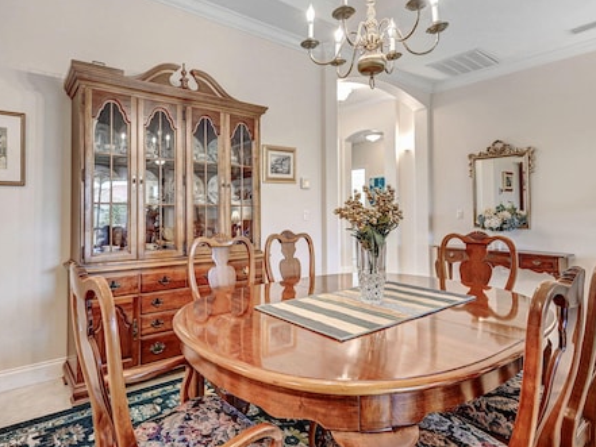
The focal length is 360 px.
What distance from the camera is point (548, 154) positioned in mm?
4494

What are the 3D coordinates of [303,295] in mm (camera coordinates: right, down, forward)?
(14, 364, 1871)

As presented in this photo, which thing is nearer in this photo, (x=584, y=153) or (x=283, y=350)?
(x=283, y=350)

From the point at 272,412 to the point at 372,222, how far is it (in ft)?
3.10

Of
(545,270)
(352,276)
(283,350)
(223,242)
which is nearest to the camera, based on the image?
(283,350)

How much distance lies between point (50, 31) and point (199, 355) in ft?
8.33

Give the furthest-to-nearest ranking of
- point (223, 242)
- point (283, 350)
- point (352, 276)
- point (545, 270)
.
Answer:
point (545, 270) → point (352, 276) → point (223, 242) → point (283, 350)

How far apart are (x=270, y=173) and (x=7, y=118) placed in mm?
2212

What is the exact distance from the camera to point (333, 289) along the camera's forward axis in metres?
2.02

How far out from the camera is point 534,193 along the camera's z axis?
4612 mm

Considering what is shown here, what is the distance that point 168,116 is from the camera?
2.50 m

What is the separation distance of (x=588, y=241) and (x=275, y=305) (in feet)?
13.5

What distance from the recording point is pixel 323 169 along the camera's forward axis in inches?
158

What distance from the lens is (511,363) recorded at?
122cm

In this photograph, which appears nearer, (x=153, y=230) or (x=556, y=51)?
(x=153, y=230)

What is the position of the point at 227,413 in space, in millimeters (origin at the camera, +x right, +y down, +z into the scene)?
(-263, 688, 1303)

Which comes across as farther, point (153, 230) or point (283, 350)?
point (153, 230)

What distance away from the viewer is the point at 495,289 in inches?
87.7

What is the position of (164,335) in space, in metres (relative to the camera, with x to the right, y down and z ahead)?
(-0.94, 0.78, 2.41)

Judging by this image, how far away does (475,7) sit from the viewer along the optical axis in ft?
11.1

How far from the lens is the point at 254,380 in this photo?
1.01m

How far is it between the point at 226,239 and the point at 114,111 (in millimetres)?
1188

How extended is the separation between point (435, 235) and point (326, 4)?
136 inches
